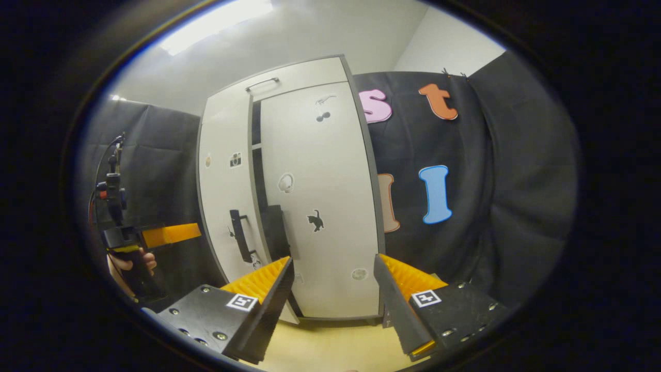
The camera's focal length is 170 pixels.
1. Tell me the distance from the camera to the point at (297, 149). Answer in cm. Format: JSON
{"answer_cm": 39.4}
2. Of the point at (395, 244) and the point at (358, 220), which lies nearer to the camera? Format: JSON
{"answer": "point at (358, 220)"}
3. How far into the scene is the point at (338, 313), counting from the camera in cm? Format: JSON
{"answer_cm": 41.0}
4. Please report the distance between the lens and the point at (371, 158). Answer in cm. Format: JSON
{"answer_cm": 36.5}
